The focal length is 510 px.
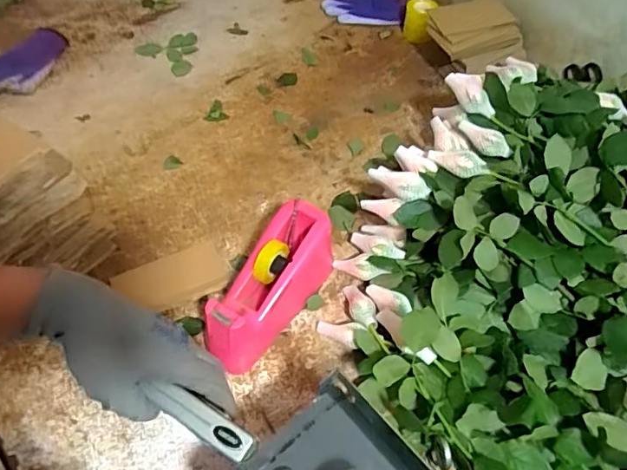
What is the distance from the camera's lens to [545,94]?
0.655 meters

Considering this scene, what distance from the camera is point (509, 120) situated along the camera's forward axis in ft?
2.194

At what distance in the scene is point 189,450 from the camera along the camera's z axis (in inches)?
22.33

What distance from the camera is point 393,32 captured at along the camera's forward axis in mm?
986

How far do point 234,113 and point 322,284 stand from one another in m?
0.352

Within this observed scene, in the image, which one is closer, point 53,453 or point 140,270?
point 53,453

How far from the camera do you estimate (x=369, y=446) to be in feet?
1.428

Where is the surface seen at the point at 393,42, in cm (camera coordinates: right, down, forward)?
(15.5, -37.2, 97.6)

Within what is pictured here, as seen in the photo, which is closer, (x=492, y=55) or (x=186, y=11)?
(x=492, y=55)

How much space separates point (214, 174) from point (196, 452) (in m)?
0.397

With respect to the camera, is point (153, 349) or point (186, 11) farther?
point (186, 11)

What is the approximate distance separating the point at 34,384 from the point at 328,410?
1.204ft

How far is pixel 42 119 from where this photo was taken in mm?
828

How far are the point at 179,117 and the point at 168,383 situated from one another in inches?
21.27

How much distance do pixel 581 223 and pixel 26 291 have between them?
57.7cm

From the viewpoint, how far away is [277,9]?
3.310 ft

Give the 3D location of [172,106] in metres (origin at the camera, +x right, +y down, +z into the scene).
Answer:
(-0.234, -0.214, 0.858)

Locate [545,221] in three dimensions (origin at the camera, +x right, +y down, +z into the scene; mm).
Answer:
(280, -16, 602)

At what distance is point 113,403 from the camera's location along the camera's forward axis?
0.404 metres

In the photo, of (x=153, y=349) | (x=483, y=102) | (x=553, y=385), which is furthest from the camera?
(x=483, y=102)

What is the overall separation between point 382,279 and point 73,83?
2.033ft

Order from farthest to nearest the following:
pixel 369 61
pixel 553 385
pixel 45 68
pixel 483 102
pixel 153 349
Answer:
1. pixel 369 61
2. pixel 45 68
3. pixel 483 102
4. pixel 553 385
5. pixel 153 349

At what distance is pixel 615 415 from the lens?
0.519 metres
